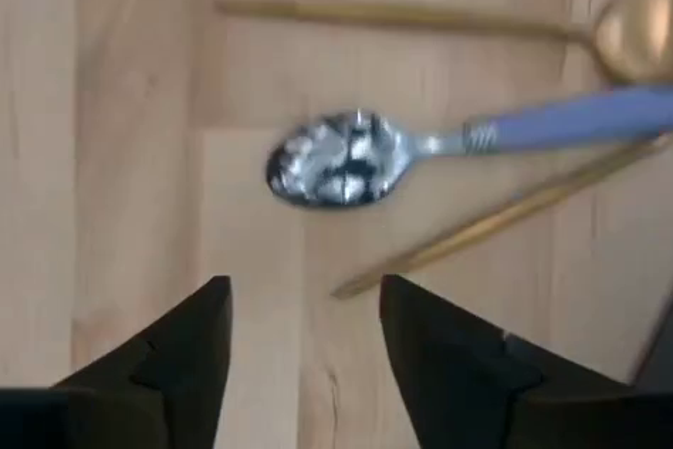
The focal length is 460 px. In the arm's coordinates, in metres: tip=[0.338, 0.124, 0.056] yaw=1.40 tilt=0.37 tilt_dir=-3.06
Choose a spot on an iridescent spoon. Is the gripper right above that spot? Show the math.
Iridescent spoon: pixel (337, 166)
Where the gripper would land: (313, 260)
Gap right in the image: about 0.008 m
Gap up in the image: about 0.035 m
Image right, in the arm's axes = (cos(yaw), sin(yaw)) = (cos(1.40), sin(1.40)) = (0.170, 0.985)
Image up, in the arm's axes = (-sin(yaw), cos(yaw)) = (-0.985, 0.170)
Move = gap right * image right + gap up * image up = 0.008 * (0.170, 0.985) + 0.035 * (-0.985, 0.170) = (-0.033, 0.014) m
New position = tip + move = (0.338, 0.124) + (-0.033, 0.014) = (0.305, 0.138) m
Distance to move = sqrt((-0.033)^2 + 0.014^2) = 0.036 m
Lined up (within 0.02 m)? 0.036 >= 0.02, so no
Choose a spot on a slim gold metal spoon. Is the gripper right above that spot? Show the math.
Slim gold metal spoon: pixel (656, 39)
Where the gripper would land: (313, 260)
Gap right in the image: about 0.115 m
Gap up in the image: about 0.077 m
Image right, in the arm's axes = (cos(yaw), sin(yaw)) = (cos(1.40), sin(1.40)) = (0.170, 0.985)
Image up, in the arm's axes = (-sin(yaw), cos(yaw)) = (-0.985, 0.170)
Move = gap right * image right + gap up * image up = 0.115 * (0.170, 0.985) + 0.077 * (-0.985, 0.170) = (-0.056, 0.126) m
New position = tip + move = (0.338, 0.124) + (-0.056, 0.126) = (0.282, 0.250) m
Distance to move = sqrt((-0.056)^2 + 0.126^2) = 0.138 m
Lined up (within 0.02 m)? 0.138 >= 0.02, so no
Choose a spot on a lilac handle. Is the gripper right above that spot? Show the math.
Lilac handle: pixel (636, 111)
Where the gripper would land: (313, 260)
Gap right in the image: about 0.112 m
Gap up in the image: about 0.054 m
Image right, in the arm's axes = (cos(yaw), sin(yaw)) = (cos(1.40), sin(1.40)) = (0.170, 0.985)
Image up, in the arm's axes = (-sin(yaw), cos(yaw)) = (-0.985, 0.170)
Move = gap right * image right + gap up * image up = 0.112 * (0.170, 0.985) + 0.054 * (-0.985, 0.170) = (-0.034, 0.119) m
New position = tip + move = (0.338, 0.124) + (-0.034, 0.119) = (0.304, 0.243) m
Distance to move = sqrt((-0.034)^2 + 0.119^2) = 0.124 m
Lined up (within 0.02 m)? 0.124 >= 0.02, so no
